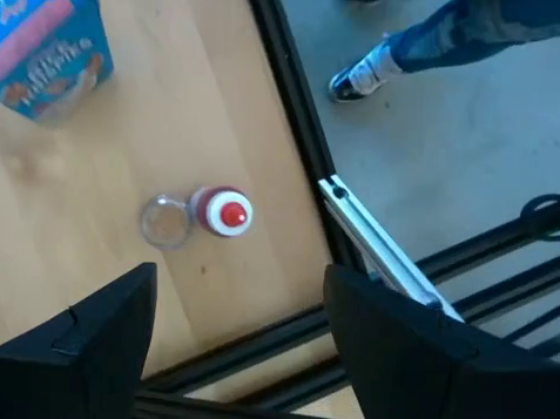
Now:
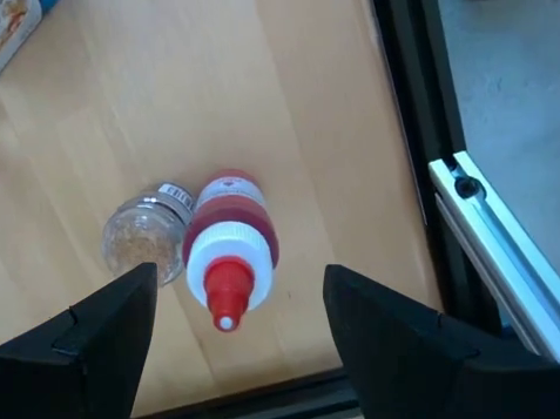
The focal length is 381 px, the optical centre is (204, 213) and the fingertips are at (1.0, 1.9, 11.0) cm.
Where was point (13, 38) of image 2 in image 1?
[77, 102]
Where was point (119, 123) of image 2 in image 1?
[134, 156]
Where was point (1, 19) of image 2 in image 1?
[80, 90]
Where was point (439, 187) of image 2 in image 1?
[325, 194]
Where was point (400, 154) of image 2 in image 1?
[302, 178]
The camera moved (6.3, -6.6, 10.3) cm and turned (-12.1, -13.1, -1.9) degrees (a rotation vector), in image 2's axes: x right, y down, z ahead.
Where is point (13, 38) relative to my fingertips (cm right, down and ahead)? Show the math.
Match in image 1: (77, 102)
Lens distortion: small
Corrected for the turn = (77, 102) rotated by (12.1, 13.1, 1.9) degrees = (167, 12)
Shift in x = 167 - 13 = 154 px
Pixels from centre = 167 - 204 = -37 px
Depth = (focal length · move right - pixels from centre · move ahead) / shift = (381 · 6.3 - (-37) · 10.3) / 154 = (2400.3 - (-381.1)) / 154 = 2781.4 / 154 = 18.1 cm
Right of the camera ≈ -9.2 cm
Down from the camera ≈ -8.5 cm
From the fingertips = (right, down, depth) - fingertips = (-9.2, -8.5, 18.1) - (1.0, 1.9, 11.0) = (-10.2, -10.4, 7.1) cm
If I closed now, would that point be between the fingertips? no
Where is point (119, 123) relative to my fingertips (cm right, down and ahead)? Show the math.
Match in image 1: (134, 156)
Lens distortion: small
Corrected for the turn = (134, 156) rotated by (12.1, 13.1, 1.9) degrees = (224, 70)
Shift in x = 224 - 119 = 105 px
Pixels from centre = 224 - 204 = 20 px
Depth = (focal length · move right - pixels from centre · move ahead) / shift = (381 · 6.3 - 20 · 10.3) / 105 = (2400.3 - 206) / 105 = 2194.3 / 105 = 20.9 cm
Right of the camera = (x - centre x) · depth / focal length = (119 - 204) · 20.9 / 381 = -4.7 cm
Down from the camera = (y - centre y) · depth / focal length = (123 - 213) · 20.9 / 381 = -4.9 cm
From the fingertips = (right, down, depth) - fingertips = (-4.7, -4.9, 20.9) - (1.0, 1.9, 11.0) = (-5.7, -6.8, 9.9) cm
If I closed now, would that point be between the fingertips? no
